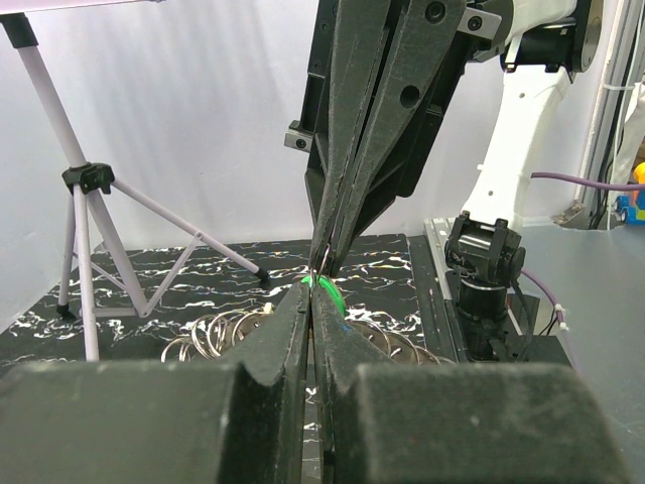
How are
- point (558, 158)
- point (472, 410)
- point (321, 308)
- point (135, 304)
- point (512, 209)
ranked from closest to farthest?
point (472, 410)
point (321, 308)
point (512, 209)
point (135, 304)
point (558, 158)

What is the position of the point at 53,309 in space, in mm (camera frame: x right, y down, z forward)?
(-478, 117, 715)

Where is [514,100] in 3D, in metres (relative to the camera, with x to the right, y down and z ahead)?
(0.234, -0.170, 0.460)

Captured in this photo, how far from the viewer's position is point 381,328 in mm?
562

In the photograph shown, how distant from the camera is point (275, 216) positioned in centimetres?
83.1

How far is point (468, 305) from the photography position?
0.536m

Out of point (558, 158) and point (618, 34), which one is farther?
point (558, 158)

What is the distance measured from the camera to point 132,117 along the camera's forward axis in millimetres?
748

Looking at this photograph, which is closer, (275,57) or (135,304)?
(135,304)

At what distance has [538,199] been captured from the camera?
0.761 m

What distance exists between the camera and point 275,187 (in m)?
0.796

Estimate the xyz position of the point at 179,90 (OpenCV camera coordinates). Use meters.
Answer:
(-0.245, -0.280, 0.711)

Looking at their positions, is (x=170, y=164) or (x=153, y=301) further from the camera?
(x=170, y=164)

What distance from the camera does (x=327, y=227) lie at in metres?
0.160

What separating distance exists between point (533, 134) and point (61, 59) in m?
0.781

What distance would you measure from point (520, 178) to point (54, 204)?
0.852m

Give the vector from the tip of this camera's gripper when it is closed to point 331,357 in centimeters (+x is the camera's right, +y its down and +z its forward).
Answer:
(0.5, 0.3, -7.4)

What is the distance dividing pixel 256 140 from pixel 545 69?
482 mm

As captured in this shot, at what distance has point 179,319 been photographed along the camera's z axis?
25.20 inches

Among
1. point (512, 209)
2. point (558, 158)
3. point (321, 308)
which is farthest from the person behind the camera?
point (558, 158)

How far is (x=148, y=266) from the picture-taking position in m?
0.808

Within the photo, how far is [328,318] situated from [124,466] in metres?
0.076

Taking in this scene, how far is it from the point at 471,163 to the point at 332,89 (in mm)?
661

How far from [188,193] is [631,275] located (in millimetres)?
795

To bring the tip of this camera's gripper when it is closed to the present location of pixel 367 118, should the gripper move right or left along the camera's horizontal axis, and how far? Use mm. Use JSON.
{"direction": "right", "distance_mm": 23}

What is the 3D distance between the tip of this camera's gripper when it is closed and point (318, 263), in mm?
16

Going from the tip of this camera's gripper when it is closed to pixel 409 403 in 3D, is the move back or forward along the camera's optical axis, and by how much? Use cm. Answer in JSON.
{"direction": "back", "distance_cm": 11.5}
